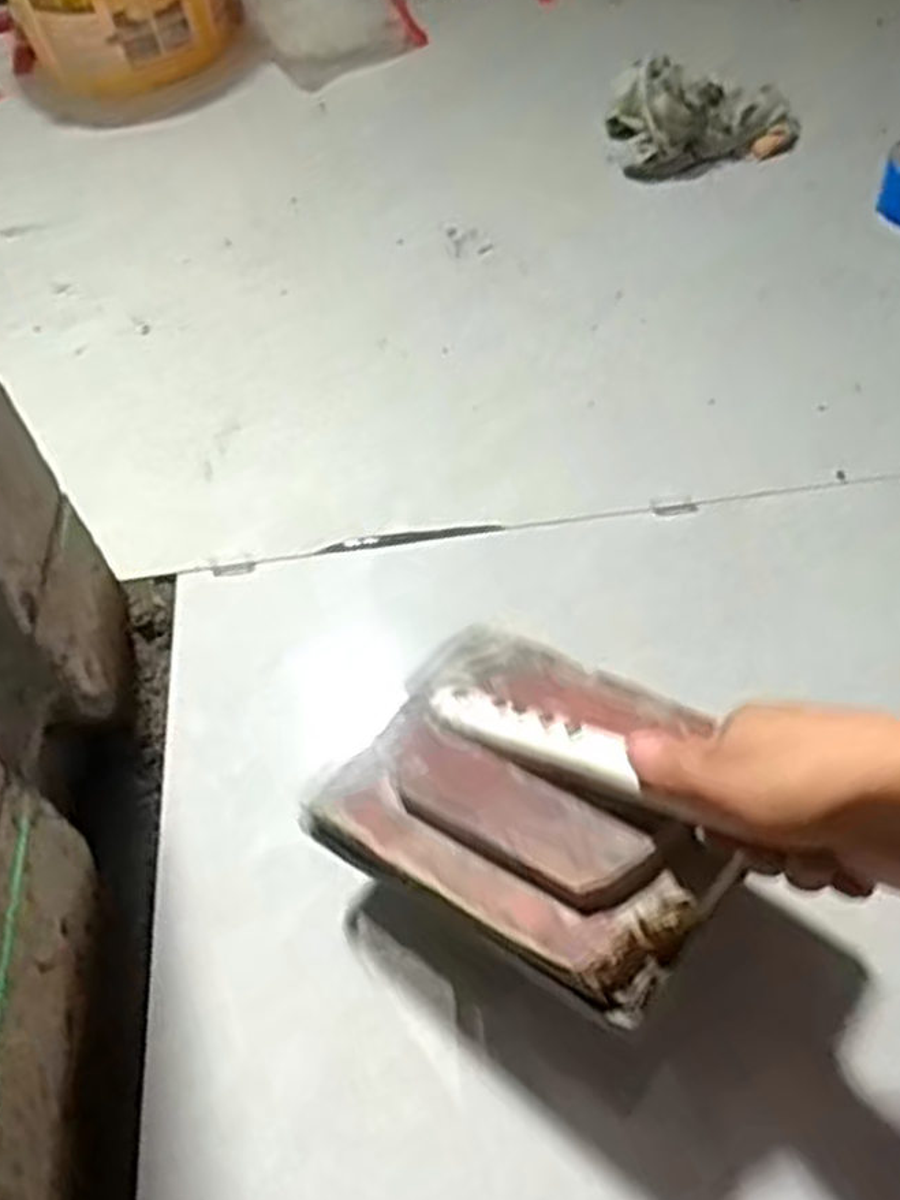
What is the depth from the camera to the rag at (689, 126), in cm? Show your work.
Edge pixels: (606, 134), (781, 94)
Actual span across the view ≈ 16.4 cm
Apparent span = √((781 − 606)² + (134 − 94)²) = 180 px
Focal length ≈ 1090 px
Depth = focal length × actual span / apparent span = 1090 × 16.4 / 180 = 99.3 cm
